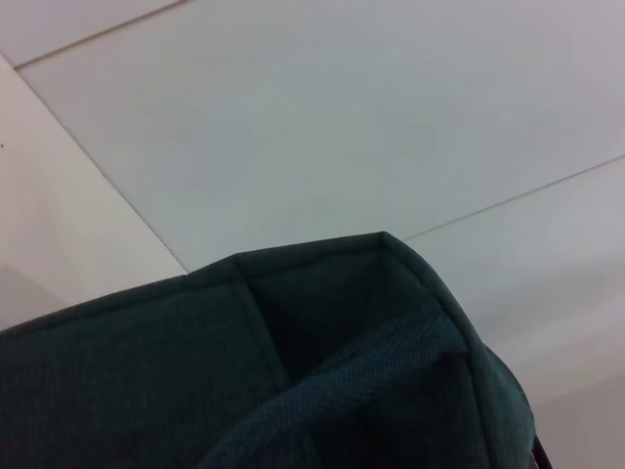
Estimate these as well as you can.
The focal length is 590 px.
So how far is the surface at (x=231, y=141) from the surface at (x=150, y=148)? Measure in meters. around 0.063 meters
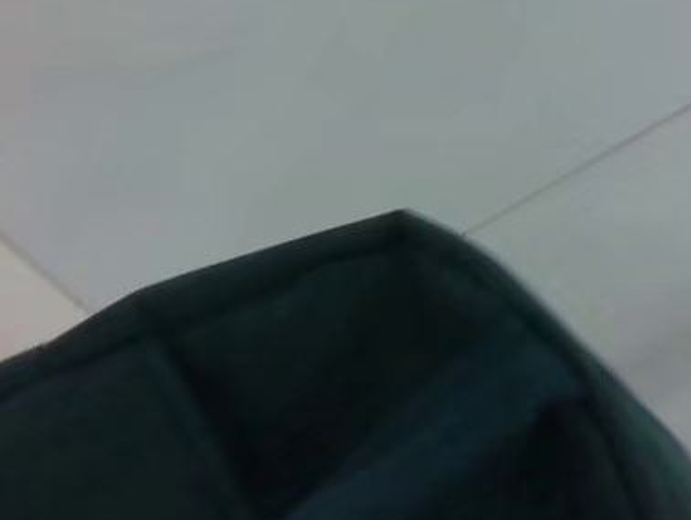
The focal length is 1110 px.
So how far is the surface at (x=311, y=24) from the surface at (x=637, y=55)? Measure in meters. around 0.203 meters
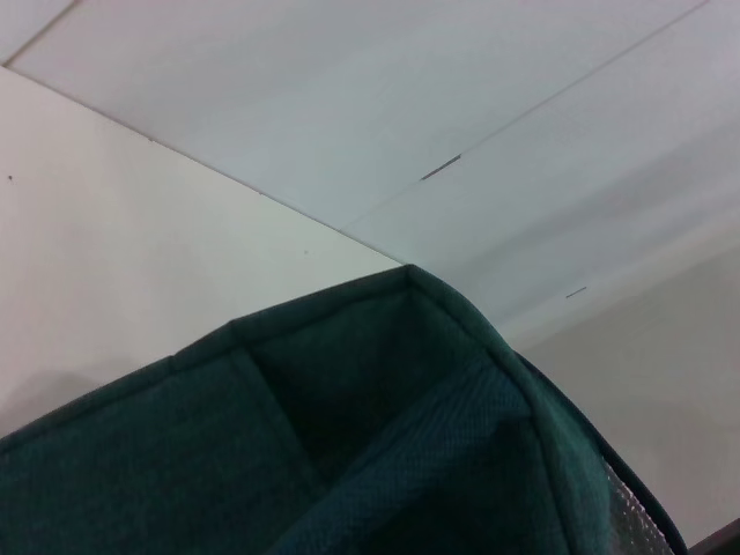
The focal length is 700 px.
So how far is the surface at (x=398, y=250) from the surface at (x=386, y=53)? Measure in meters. around 0.352 meters
